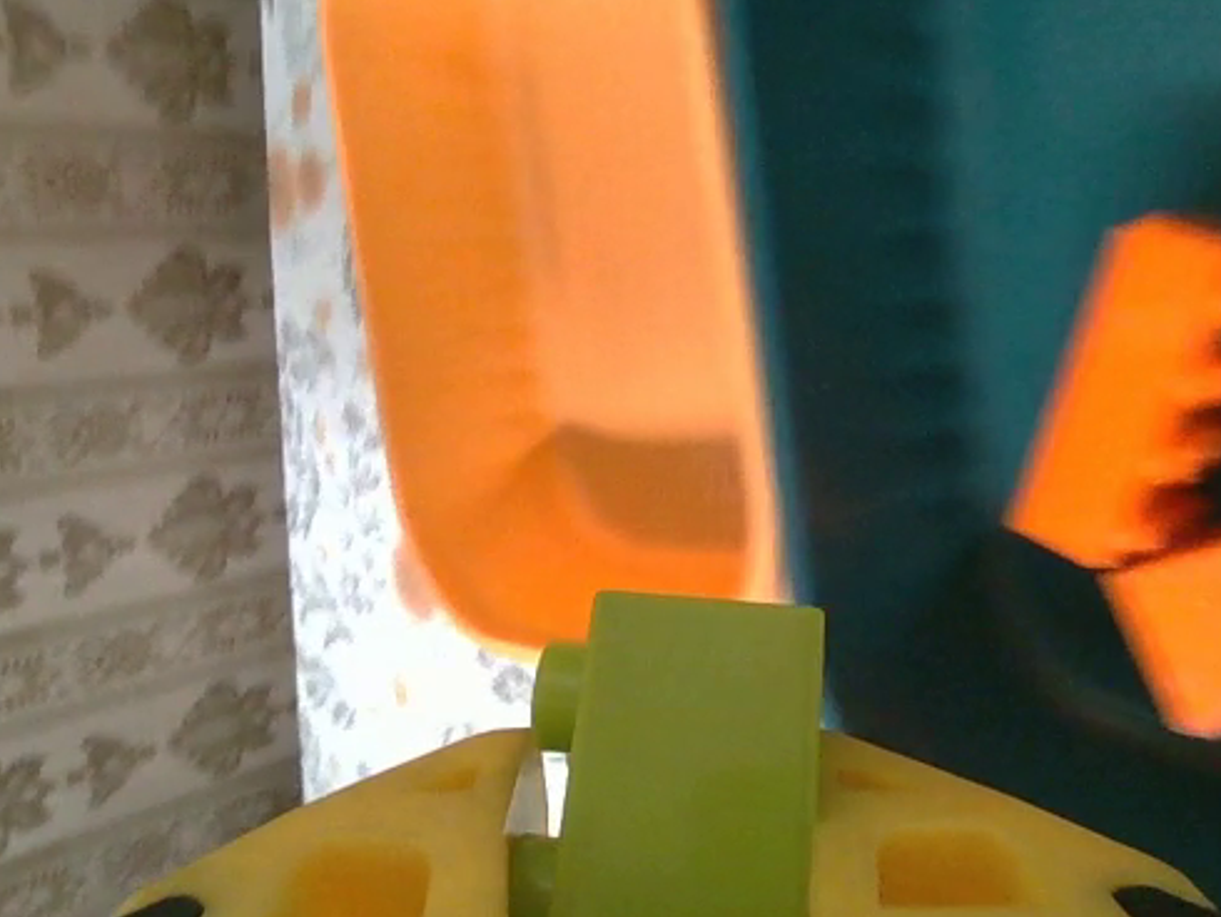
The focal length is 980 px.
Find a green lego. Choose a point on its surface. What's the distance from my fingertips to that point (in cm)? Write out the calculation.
Where the fingertips would meet: pixel (655, 778), depth ≈ 9.3 cm
Green lego: pixel (681, 713), depth ≈ 7.5 cm
Ahead = object depth - fingertip depth = 7.5 - 9.3 = -1.8 cm
Right of the fingertips ≈ 0.2 cm
Down from the fingertips ≈ -1.2 cm
Distance = √(ahead² + right² + down²) = √((-1.8)² + 0.2² + (-1.2)²) = 2.2 cm
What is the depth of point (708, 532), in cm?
30.4
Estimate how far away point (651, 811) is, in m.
0.071
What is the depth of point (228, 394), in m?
0.607
